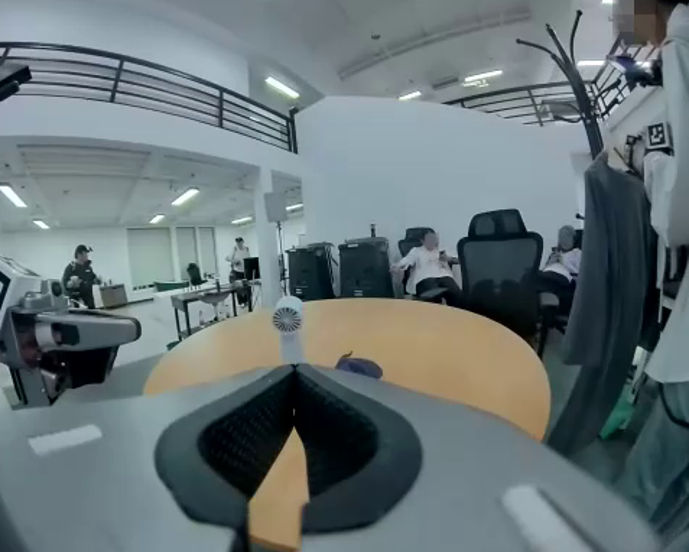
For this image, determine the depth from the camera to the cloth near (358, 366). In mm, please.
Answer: Approximately 386 millimeters.
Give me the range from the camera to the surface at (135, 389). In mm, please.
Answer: Approximately 1237 millimeters.
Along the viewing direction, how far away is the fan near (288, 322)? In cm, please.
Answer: The camera is 36.7 centimeters from the fan near (288, 322).
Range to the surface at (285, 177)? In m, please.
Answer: The camera is 3.269 meters from the surface at (285, 177).
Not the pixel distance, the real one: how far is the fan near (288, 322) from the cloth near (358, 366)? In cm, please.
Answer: ~15.0 centimeters
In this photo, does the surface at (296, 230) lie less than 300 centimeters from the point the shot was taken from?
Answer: No.
